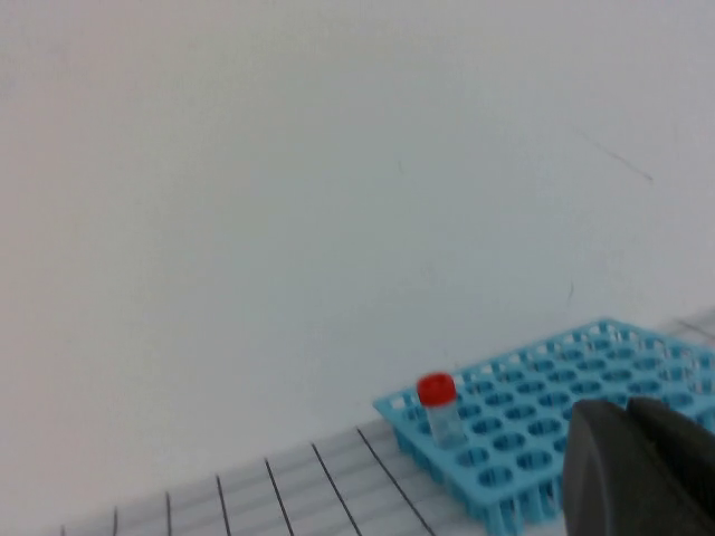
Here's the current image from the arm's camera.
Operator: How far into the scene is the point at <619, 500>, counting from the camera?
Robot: I'd estimate 8.0 centimetres.
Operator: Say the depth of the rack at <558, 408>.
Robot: 55.2 centimetres.
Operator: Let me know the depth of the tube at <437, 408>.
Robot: 53.3 centimetres from the camera.
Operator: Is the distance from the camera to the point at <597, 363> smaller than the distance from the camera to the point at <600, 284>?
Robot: Yep
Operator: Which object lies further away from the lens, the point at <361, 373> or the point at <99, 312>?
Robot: The farther one is the point at <361, 373>.
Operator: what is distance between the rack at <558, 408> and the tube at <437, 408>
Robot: Around 10.1 centimetres.
